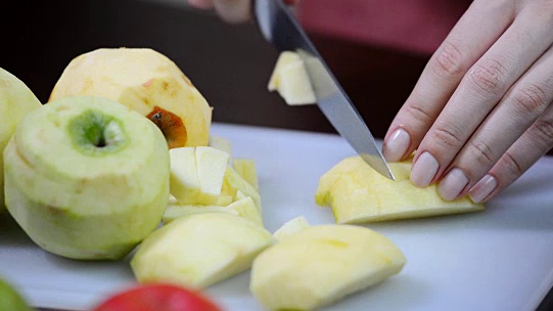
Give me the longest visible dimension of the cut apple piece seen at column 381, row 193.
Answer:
about 7.1 cm
